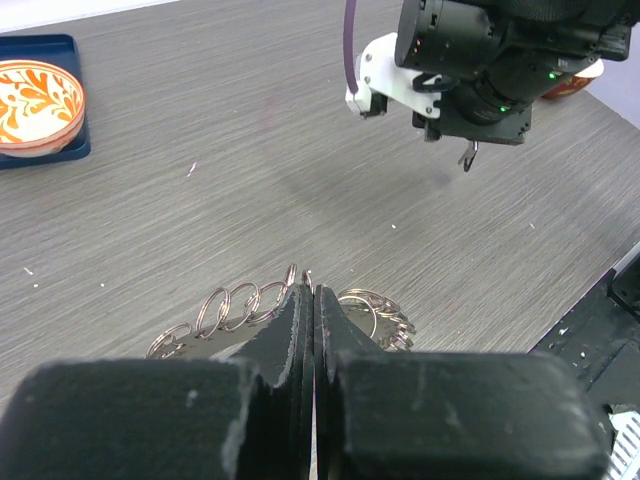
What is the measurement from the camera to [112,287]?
357mm

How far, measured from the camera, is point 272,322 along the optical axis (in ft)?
0.335

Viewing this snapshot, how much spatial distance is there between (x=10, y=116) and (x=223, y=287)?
295mm

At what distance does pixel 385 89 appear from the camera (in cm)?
31.7

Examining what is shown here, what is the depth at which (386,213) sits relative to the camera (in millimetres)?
457

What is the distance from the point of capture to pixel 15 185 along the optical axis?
39.3cm

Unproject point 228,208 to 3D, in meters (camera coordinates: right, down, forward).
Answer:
(-0.100, -0.036, 0.424)

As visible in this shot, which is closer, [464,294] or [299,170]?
[464,294]

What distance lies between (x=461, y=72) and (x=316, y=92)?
32.8 centimetres

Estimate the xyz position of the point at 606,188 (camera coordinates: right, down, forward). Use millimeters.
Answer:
(407, -76, 553)

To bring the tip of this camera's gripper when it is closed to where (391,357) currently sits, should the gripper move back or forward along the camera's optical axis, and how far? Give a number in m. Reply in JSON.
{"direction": "back", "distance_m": 0.115}

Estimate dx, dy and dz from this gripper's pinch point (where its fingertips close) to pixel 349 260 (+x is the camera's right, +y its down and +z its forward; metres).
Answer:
(0.033, 0.001, 0.267)

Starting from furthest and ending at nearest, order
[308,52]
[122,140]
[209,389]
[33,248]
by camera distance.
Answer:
[308,52] > [122,140] > [33,248] > [209,389]

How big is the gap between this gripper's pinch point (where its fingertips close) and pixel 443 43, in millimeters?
179

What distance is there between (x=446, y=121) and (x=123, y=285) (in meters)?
0.322

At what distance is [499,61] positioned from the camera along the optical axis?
255 mm

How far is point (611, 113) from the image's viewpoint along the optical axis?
0.654 meters

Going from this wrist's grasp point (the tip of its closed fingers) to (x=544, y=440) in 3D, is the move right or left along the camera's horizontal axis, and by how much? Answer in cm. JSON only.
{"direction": "right", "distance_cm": 2.1}

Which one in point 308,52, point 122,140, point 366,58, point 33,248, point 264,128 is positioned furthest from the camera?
point 308,52

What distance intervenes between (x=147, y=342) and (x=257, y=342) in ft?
0.954

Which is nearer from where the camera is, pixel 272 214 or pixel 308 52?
pixel 272 214

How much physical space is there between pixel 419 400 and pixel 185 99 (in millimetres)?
535

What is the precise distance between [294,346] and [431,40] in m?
0.218

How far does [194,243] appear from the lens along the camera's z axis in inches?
15.52

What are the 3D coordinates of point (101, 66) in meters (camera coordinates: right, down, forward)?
(-0.284, -0.227, 0.502)

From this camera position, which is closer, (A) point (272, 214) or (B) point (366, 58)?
(B) point (366, 58)

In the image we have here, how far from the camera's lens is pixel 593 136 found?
613mm
